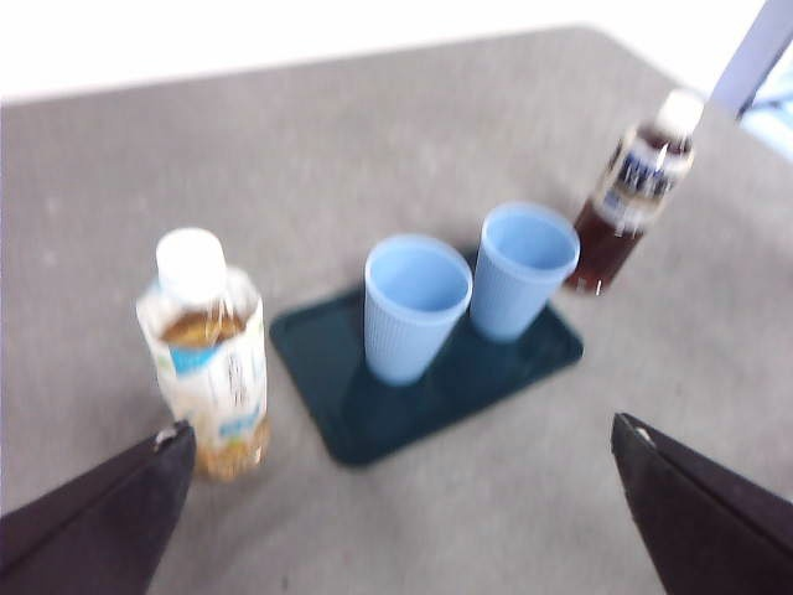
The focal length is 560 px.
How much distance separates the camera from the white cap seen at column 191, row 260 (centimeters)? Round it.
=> 28 cm
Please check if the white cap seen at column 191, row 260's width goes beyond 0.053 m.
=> no
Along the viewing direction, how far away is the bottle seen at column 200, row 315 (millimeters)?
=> 299 mm
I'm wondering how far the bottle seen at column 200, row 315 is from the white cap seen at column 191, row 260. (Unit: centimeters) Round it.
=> 3 cm
